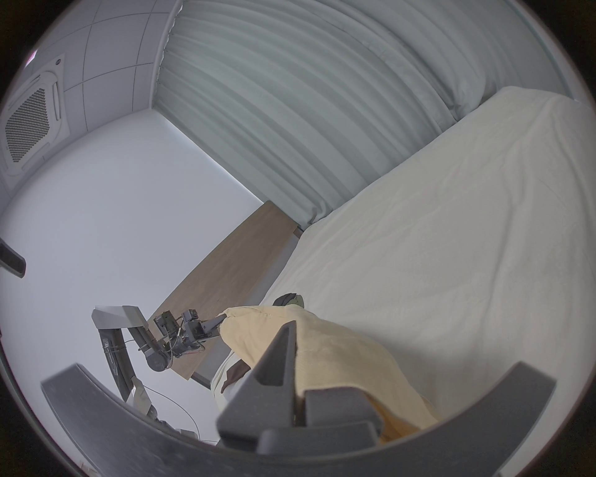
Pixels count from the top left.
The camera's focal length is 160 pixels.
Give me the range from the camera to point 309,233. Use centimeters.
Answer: 137.9 centimeters.
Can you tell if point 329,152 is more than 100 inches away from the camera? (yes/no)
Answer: No.
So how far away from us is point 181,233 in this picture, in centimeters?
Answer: 104.5 centimeters.
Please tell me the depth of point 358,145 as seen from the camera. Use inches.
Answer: 36.6 inches.
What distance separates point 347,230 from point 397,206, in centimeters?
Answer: 29.0 centimeters.
